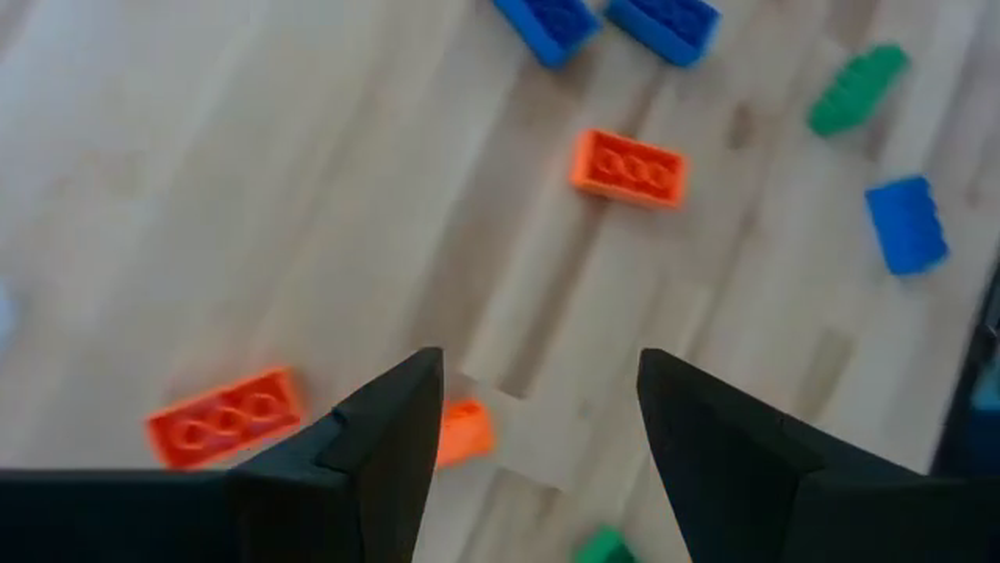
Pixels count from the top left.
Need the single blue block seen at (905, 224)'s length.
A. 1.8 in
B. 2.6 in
B

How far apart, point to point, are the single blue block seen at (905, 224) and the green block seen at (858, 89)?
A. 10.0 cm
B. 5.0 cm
A

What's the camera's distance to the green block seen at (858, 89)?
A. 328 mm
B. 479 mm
A

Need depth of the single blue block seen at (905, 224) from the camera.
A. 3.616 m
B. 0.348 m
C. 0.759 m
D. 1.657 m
B

